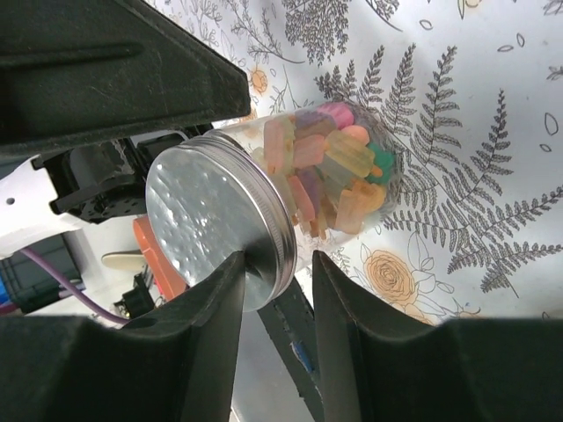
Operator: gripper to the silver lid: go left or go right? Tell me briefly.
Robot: Left, I think.
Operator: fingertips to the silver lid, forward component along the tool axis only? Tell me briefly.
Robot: 0.018 metres from the fingertips.
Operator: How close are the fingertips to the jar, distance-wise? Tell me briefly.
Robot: I estimate 0.030 metres.
